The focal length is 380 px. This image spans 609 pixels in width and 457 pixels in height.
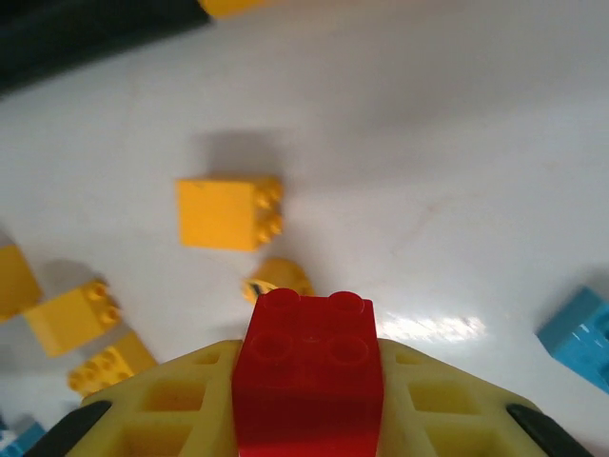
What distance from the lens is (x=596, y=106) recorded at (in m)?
0.151

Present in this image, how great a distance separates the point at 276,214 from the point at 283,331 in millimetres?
106

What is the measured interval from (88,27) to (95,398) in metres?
0.153

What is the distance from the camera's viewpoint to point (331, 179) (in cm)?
18.4

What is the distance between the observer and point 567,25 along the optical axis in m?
0.147

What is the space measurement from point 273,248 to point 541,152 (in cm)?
13.2

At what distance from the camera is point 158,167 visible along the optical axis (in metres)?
0.204

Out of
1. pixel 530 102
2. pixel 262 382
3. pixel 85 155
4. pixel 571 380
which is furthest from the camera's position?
pixel 85 155

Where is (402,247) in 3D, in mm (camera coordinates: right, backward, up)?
(49, -184, -9)

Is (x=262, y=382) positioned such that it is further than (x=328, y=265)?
No

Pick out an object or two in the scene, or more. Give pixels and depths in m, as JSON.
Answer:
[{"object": "dark bin wall", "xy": [86, 29], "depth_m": 0.154}, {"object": "table", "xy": [457, 143], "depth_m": 0.167}, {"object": "yellow block", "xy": [228, 213], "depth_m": 0.166}, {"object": "red brick", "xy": [309, 352], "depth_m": 0.081}, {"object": "rounded striped brick", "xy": [278, 279], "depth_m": 0.178}, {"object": "light blue brick", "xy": [580, 338], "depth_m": 0.156}]

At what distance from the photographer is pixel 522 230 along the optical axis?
16.9 cm

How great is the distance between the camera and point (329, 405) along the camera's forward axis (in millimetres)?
73

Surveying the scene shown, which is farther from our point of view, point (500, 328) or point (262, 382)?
point (500, 328)

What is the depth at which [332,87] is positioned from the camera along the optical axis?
17.3cm

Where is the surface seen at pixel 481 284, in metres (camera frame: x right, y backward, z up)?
(0.086, -0.179, -0.027)

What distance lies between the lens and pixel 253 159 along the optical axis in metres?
0.191

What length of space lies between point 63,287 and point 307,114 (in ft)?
0.637
